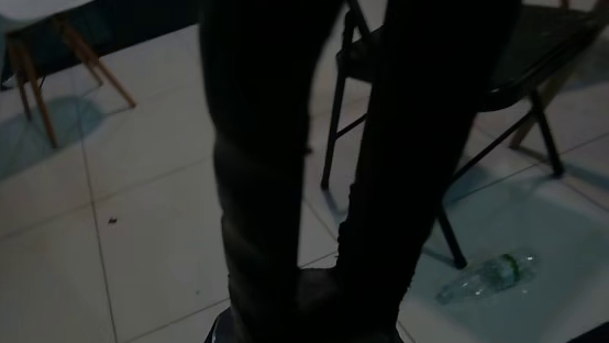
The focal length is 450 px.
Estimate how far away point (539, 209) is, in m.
0.98
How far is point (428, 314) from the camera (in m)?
0.86
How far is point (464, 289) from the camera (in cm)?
87.8
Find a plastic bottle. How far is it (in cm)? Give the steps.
Location: (486, 278)
Endpoints: (437, 295), (537, 259)
Span in pixels = √((537 − 437)² + (295 − 259)²) = 106 px
True span ≈ 21.7 cm
Depth = focal length × true span ÷ span in pixels = 450 × 21.7 ÷ 106 = 92.1 cm
